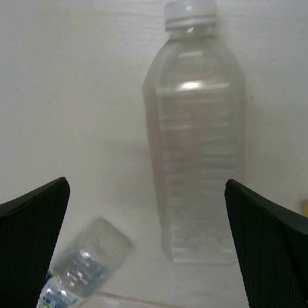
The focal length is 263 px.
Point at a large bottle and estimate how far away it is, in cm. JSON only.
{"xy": [197, 136], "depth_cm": 28.2}
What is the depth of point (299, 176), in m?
0.280
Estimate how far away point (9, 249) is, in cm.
9.1
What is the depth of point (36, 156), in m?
0.329
